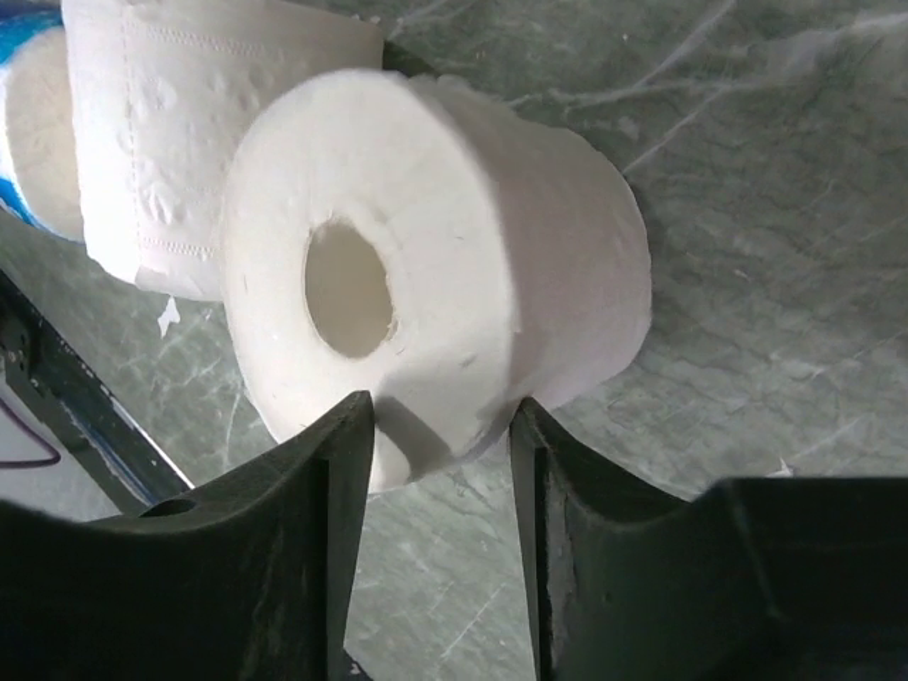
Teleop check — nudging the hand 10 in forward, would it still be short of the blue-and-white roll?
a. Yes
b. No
b
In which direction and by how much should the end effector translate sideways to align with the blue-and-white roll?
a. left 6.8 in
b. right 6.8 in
a
